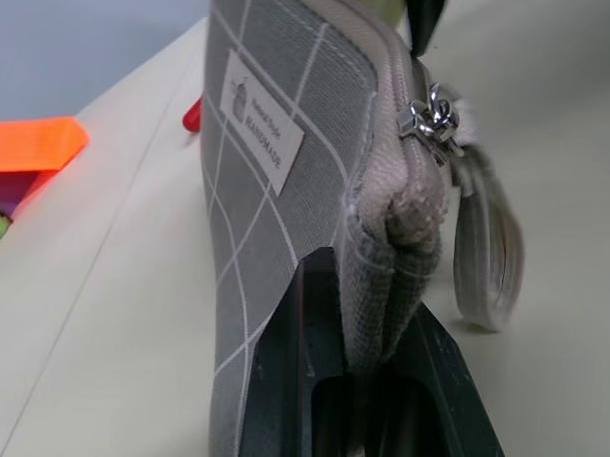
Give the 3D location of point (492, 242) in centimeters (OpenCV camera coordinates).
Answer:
(4.8, 0.4, 10.2)

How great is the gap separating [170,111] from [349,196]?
16.16 inches

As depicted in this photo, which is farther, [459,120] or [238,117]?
[238,117]

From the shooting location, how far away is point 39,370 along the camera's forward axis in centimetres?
24.8

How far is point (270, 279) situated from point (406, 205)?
8.1cm

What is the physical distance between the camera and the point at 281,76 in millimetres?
121

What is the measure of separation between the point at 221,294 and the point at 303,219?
7.3 cm

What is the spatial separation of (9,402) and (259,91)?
0.256 metres

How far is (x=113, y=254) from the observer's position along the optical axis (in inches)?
11.35

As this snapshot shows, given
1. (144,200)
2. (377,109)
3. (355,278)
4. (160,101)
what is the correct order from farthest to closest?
(160,101), (144,200), (377,109), (355,278)

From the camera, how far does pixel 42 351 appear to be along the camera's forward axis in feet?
0.862

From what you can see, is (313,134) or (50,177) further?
(50,177)

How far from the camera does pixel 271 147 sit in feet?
0.423

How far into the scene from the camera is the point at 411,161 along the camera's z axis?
0.064 meters

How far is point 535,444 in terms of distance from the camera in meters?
0.085

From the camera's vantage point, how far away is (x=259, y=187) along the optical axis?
0.139 metres

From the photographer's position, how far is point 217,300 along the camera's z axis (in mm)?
174

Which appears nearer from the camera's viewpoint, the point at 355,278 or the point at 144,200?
the point at 355,278

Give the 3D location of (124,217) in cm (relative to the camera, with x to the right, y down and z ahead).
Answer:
(-14.5, -0.9, 31.9)

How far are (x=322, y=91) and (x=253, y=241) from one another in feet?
0.206

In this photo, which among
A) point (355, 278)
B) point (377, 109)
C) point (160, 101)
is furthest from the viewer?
point (160, 101)

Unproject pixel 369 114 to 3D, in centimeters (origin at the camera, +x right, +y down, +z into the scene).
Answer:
(1.3, -2.4, 8.3)

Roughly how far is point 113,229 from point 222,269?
0.182m
